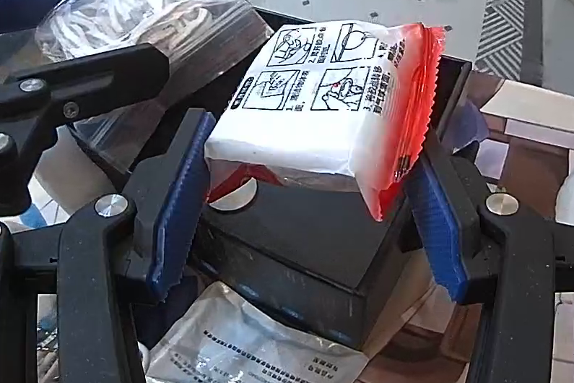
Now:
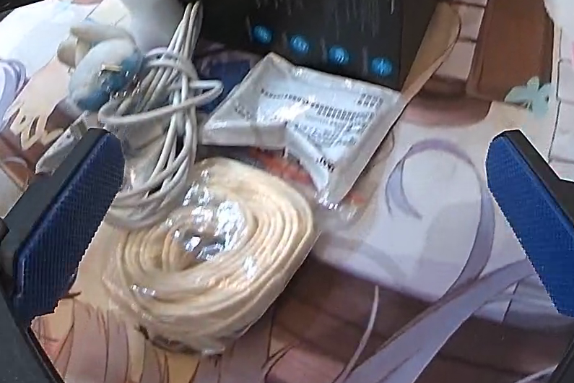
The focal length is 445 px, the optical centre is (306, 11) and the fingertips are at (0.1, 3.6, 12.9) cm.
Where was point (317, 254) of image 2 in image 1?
out of view
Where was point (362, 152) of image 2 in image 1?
out of view
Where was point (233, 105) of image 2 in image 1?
[169, 355]
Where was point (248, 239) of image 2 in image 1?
out of view
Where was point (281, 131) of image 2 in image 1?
out of view
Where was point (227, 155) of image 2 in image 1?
out of view
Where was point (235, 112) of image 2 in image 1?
[170, 362]
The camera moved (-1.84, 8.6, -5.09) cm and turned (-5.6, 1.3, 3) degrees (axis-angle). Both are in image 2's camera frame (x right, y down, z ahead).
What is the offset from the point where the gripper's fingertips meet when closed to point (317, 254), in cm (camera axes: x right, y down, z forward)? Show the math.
Same point in image 1: out of view, so can't triangulate
Estimated depth ~ 15.3 cm
Right of the camera ~ 0.4 cm
Down from the camera ~ 9.4 cm
From the fingertips = (right, down, depth) - fingertips = (0.4, 9.4, 15.3) - (0.1, 3.6, 12.9) = (0.3, 5.8, 2.4) cm
Between the fingers? no
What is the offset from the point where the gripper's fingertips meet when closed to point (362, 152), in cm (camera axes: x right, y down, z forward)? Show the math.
Same point in image 1: out of view, so can't triangulate
Estimated depth ~ 17.4 cm
Right of the camera ~ 2.3 cm
Down from the camera ~ 5.8 cm
From the fingertips = (right, down, depth) - fingertips = (2.3, 5.8, 17.4) - (0.1, 3.6, 12.9) = (2.2, 2.2, 4.5) cm
Between the fingers? no
